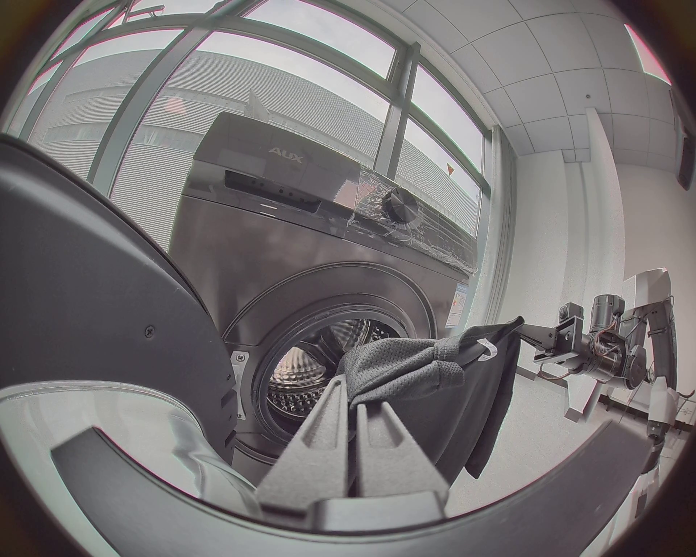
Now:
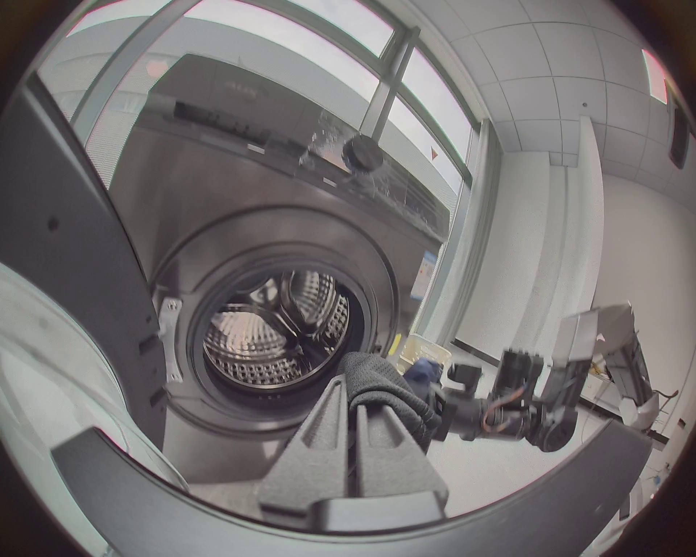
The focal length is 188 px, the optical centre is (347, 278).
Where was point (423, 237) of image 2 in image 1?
[455, 271]
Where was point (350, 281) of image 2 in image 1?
[393, 321]
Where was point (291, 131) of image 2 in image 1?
[337, 196]
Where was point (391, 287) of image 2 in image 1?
[429, 321]
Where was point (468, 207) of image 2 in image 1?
[489, 218]
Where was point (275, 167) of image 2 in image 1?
[326, 231]
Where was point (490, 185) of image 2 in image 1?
[508, 192]
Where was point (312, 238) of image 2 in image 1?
[360, 289]
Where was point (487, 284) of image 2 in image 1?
[515, 293]
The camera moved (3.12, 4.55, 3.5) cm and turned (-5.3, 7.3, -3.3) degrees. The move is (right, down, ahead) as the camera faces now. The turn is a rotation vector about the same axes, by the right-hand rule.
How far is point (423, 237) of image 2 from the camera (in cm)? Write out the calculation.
Match in image 1: (455, 271)
Lens distortion: too large to triangulate
Depth by eye ≈ 37.2 cm
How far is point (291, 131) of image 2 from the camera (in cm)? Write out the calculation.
Match in image 1: (337, 196)
Lens distortion: too large to triangulate
Depth by eye ≈ 18.2 cm
